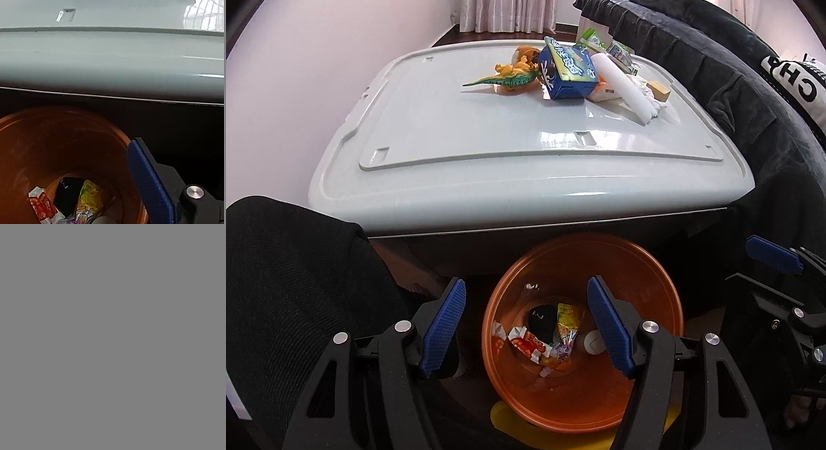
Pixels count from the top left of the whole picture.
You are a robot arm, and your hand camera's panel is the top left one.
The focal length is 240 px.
<question>Guess how far the spot at (70, 185) is from the lens.</question>
<answer>46.4cm.</answer>
<question>Tell me: the spot at (125, 44) or the spot at (8, 207), which is nearer the camera?</question>
<answer>The spot at (125, 44).</answer>
<question>Who's farther from the camera here, the spot at (63, 73) or the spot at (50, 129)?</question>
<answer>The spot at (50, 129).</answer>
<question>I want to know how far the spot at (197, 63) is from the camera.</question>
<answer>21.2cm.</answer>
<question>distance the spot at (50, 129) and the spot at (125, 44)</question>
<answer>17.5cm.</answer>
<question>Along the viewing direction, how far away is the spot at (215, 23)?</question>
<answer>23.8cm.</answer>
